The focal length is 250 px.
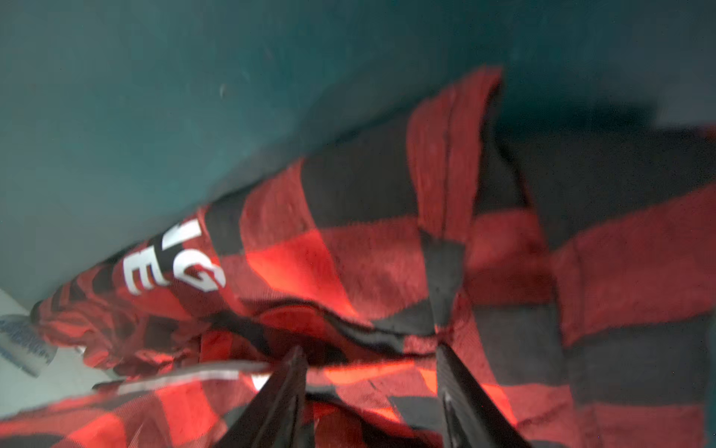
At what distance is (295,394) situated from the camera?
0.087 metres

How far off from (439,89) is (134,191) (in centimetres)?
18.3

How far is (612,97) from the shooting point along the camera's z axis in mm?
62

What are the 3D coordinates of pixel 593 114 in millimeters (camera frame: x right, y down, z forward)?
(59, -25, 65)

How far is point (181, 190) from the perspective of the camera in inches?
5.44

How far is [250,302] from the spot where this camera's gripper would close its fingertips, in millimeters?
77

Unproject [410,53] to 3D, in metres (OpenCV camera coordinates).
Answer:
(0.014, -0.044, 0.072)

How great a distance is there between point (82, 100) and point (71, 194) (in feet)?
0.327

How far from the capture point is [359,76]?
79 millimetres

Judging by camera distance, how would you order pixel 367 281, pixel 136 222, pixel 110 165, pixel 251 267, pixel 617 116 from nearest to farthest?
pixel 617 116, pixel 367 281, pixel 251 267, pixel 110 165, pixel 136 222

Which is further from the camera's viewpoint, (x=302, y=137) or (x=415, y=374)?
(x=415, y=374)

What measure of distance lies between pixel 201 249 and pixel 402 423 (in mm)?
162

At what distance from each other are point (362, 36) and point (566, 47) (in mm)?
52

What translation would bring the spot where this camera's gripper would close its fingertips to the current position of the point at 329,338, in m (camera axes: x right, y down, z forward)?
(-0.018, 0.014, 0.049)

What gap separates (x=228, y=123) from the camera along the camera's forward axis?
0.106 m

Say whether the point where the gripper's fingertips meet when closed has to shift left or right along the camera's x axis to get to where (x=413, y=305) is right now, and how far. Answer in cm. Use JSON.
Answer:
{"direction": "right", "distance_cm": 1.9}

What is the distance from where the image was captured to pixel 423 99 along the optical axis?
0.076 metres

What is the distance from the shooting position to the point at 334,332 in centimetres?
14.0

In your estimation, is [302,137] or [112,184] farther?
[112,184]

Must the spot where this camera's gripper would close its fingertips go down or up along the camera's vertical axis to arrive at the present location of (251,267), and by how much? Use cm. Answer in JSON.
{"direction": "up", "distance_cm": 2.9}

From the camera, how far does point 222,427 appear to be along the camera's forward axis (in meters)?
0.162

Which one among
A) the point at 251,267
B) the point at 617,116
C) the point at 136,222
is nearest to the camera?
the point at 617,116

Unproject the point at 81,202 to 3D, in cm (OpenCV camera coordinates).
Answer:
(-21.1, -1.1, 18.7)

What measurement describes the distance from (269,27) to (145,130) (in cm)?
9.1

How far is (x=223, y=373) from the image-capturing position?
152mm

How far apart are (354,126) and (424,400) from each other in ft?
0.459

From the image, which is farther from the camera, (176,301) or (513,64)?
(176,301)
